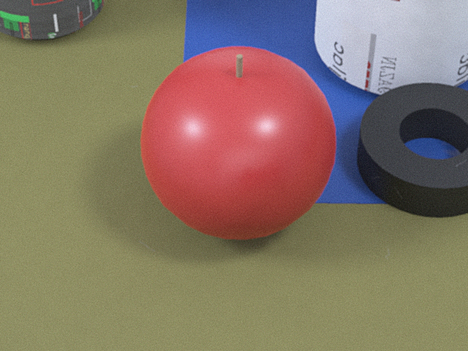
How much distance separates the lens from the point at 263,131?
46.6cm

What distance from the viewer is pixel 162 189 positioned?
487 millimetres

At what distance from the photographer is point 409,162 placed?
1.715ft

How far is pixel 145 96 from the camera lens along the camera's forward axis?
57.9cm

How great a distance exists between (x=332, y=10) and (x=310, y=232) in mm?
109

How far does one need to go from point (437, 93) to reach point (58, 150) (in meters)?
0.175

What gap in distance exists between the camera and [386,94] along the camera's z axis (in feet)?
1.812

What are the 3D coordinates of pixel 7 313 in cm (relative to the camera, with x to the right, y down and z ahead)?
(-9.2, 5.6, 49.0)

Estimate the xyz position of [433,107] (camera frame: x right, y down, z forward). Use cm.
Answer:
(9.0, -3.1, 54.7)

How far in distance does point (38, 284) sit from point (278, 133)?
120 millimetres

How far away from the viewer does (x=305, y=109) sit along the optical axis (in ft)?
1.566

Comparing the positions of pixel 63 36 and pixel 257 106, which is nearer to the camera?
pixel 257 106

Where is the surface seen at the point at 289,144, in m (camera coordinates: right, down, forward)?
(0.021, -0.012, 0.469)

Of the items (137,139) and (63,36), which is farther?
(63,36)

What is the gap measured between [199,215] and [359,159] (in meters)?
0.095

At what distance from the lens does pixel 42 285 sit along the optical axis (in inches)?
19.69

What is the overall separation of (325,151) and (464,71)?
0.395 ft

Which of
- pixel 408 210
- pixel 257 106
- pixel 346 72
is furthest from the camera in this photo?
pixel 346 72

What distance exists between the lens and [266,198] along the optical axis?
18.62 inches

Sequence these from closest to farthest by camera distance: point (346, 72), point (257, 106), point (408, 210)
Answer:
point (257, 106) < point (408, 210) < point (346, 72)

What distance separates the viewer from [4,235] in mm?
519

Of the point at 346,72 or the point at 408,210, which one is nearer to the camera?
the point at 408,210

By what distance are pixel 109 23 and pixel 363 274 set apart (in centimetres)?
20.1
